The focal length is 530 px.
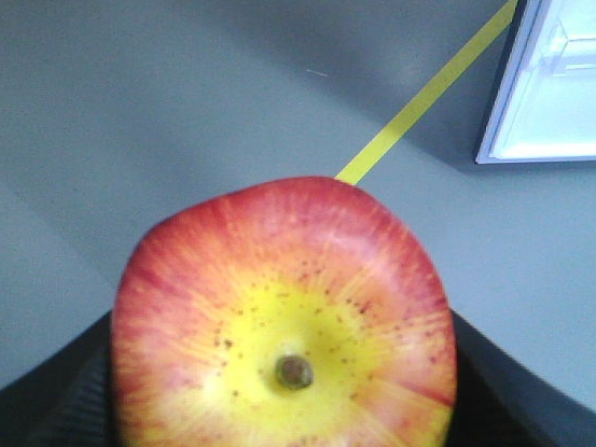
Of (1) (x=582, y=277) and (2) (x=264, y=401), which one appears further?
(1) (x=582, y=277)

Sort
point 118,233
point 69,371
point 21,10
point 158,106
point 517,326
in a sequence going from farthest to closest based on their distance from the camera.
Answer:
point 21,10 > point 158,106 > point 118,233 > point 517,326 > point 69,371

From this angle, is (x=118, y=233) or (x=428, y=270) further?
(x=118, y=233)

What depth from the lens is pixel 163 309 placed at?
9.8 centimetres

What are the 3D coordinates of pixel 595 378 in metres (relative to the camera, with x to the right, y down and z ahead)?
(0.580, 0.303, 1.067)

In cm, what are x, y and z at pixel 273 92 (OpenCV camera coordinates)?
(-7.3, -38.7, 154.8)

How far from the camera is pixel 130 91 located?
1618mm

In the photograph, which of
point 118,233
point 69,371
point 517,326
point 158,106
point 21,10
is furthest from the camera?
point 21,10

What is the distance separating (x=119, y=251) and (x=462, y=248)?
83.2cm

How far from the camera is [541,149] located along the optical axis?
1.223m

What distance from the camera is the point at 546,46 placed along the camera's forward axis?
0.939m

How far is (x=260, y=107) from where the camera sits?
4.997 feet

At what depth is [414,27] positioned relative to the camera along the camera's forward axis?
1.621m

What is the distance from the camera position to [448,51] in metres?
1.549

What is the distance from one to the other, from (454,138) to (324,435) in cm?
138.2

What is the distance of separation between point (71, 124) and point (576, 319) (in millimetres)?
1417

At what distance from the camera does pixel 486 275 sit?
119.4 cm

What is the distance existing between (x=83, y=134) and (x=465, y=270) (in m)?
1.122

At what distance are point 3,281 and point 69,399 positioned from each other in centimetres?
143.0

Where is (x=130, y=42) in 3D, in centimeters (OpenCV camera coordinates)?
(-55.4, -60.2, 174.3)

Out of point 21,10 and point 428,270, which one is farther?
point 21,10

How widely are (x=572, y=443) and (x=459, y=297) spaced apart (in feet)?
3.781

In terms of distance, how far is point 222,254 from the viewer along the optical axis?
0.334ft
